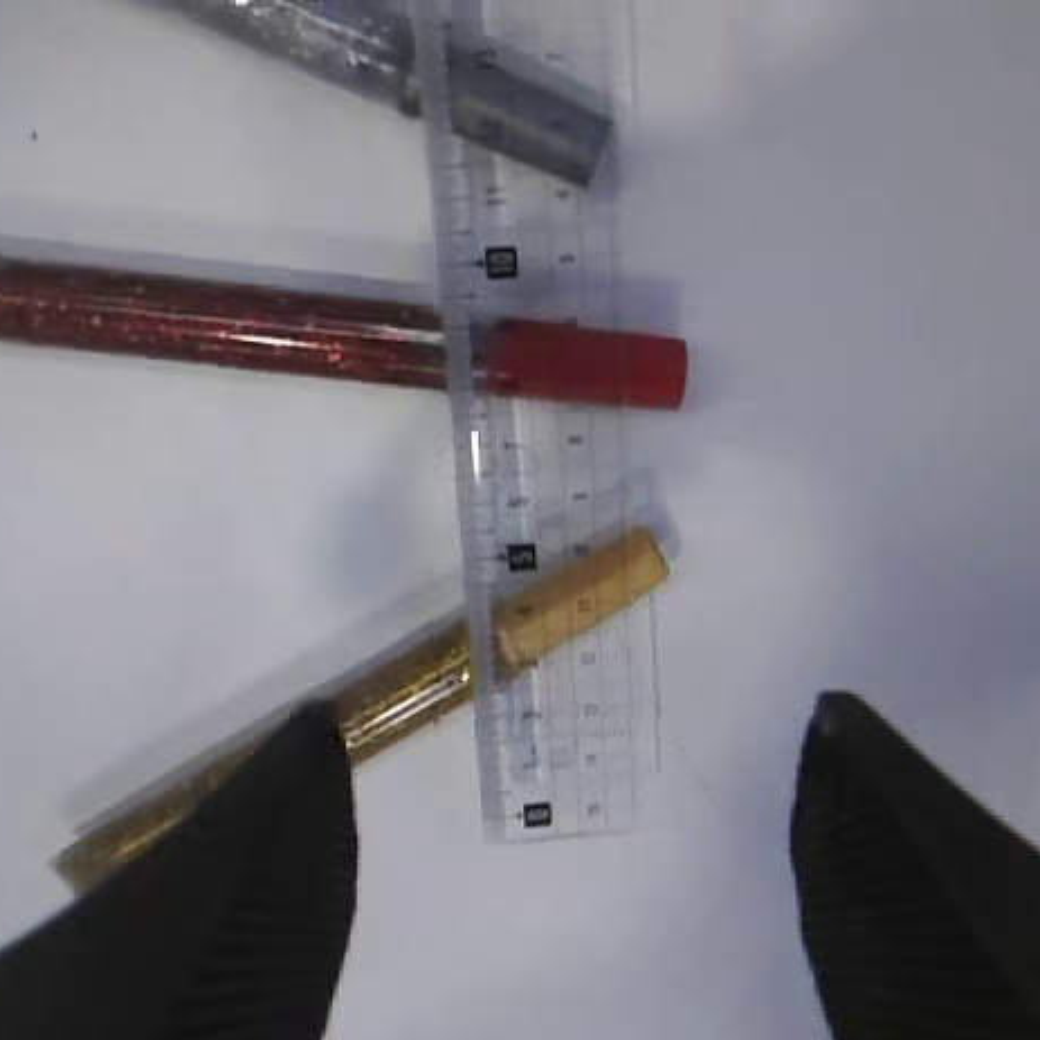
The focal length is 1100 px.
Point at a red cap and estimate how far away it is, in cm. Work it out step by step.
Location: (544, 360)
Opposite edges: (487, 354), (686, 378)
Apparent span = sqrt((686 - 487)^2 + (378 - 354)^2) = 200 px
Real span ≈ 3.4 cm
Depth = focal length * real span / apparent span = 1100 * 3.4 / 200 = 18.7 cm
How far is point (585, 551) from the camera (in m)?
0.20
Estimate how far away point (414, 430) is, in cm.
19.9
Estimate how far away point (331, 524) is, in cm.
20.3
